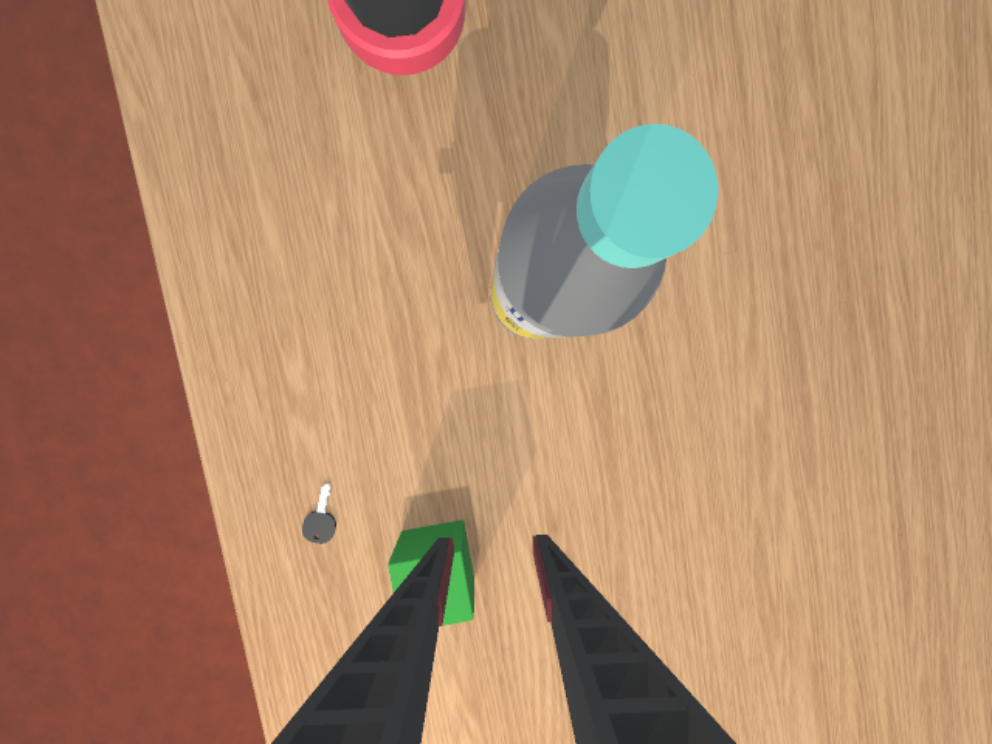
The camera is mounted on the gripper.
The lateral and vertical move bringing the gripper in line with the block is 2 centimeters to the left and 8 centimeters down.
The horizontal and vertical correction to target the bottle is 3 centimeters to the right and 10 centimeters up.
I can touch the spot at x=254, y=651 with my fingertips by moving 18 centimeters to the left, 16 centimeters down and 16 centimeters forward.
For a straight-on approach to the spot at x=611, y=420, shift the end effector 9 centimeters to the right and 1 centimeter up.
The gap between the jaw tips and the key is about 21 centimeters.
The approach-axis offset between the TCP and the block is 12 centimeters.
The three-part move needed to put the fingertips on the spot at x=487, y=293 is 0 centimeters to the left, 11 centimeters up and 16 centimeters forward.
